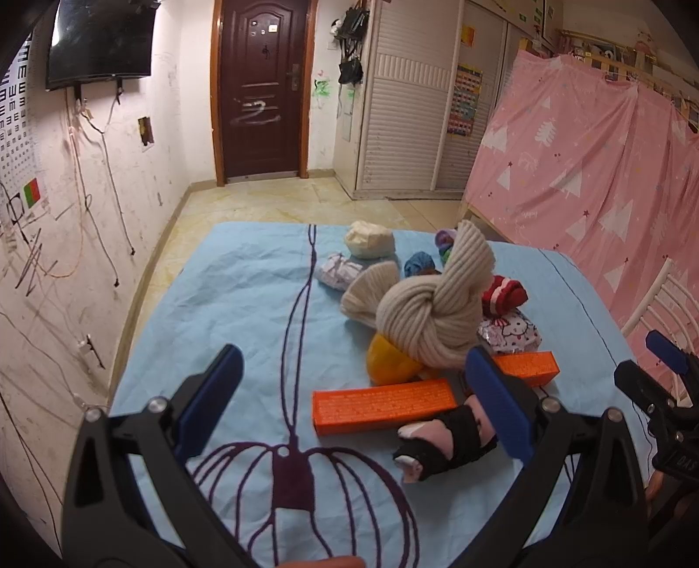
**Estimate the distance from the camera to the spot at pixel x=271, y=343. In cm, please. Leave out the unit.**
20.3

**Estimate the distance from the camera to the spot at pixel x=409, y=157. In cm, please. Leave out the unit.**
208.2

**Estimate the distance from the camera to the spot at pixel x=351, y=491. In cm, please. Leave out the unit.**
12.2

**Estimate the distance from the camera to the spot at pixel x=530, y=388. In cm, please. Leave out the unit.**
7.3

